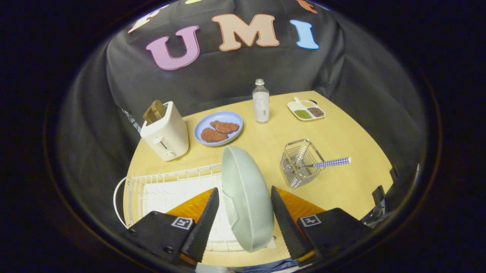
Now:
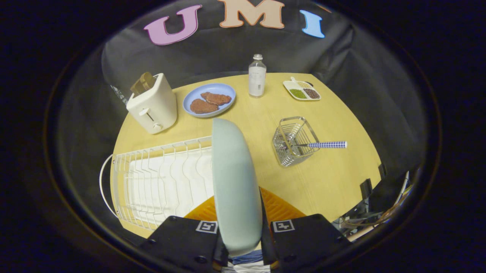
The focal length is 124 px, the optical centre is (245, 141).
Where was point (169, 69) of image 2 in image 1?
[177, 95]
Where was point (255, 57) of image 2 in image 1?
[257, 82]
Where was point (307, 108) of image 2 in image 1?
[312, 127]
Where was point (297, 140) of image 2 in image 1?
[305, 162]
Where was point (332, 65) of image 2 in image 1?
[332, 77]
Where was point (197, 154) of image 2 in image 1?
[210, 180]
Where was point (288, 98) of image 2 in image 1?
[293, 120]
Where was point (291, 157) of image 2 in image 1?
[299, 178]
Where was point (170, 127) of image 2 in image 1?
[183, 155]
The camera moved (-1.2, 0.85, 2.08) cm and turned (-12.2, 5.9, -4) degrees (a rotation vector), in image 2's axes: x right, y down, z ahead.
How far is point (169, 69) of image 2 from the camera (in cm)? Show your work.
In image 1: (177, 95)
Lens distortion: too large to triangulate
Depth ~ 49.5 cm
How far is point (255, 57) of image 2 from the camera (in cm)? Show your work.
In image 1: (257, 82)
Lens distortion: too large to triangulate
Depth ~ 32.1 cm
